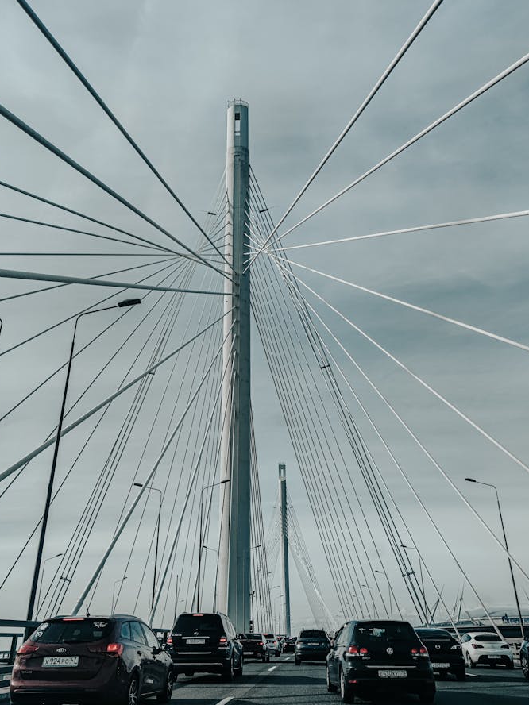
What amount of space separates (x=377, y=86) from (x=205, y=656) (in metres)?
12.6

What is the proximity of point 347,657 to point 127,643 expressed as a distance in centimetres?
397

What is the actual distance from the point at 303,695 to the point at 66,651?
5.58m

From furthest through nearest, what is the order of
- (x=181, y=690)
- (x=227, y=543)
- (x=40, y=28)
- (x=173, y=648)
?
1. (x=227, y=543)
2. (x=173, y=648)
3. (x=181, y=690)
4. (x=40, y=28)

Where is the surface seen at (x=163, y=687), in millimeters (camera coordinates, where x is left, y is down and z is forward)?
(1555, 5154, 11637)

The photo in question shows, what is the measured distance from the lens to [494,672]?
911 inches

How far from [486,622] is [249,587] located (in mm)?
49429

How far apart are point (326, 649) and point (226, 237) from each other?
16.2 m

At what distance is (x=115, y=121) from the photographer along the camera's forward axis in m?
11.4

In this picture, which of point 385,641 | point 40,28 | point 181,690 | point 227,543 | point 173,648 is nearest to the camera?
point 40,28

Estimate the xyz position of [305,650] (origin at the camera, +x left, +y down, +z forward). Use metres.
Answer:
(-1.51, 11.01, 27.94)

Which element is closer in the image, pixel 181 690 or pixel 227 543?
pixel 181 690

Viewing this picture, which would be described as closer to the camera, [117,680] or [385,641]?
[117,680]

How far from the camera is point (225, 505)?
2818 centimetres

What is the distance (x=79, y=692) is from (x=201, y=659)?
8.45 metres

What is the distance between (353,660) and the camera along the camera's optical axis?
12083 millimetres

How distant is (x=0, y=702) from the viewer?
11896 mm

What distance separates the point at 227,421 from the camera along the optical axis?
29478mm

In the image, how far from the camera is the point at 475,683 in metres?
17.0

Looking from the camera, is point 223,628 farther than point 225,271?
No

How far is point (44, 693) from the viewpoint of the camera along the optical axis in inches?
363

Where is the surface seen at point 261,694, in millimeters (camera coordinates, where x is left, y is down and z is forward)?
(49, 6078, 13449)

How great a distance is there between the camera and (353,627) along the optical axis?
13.0 m
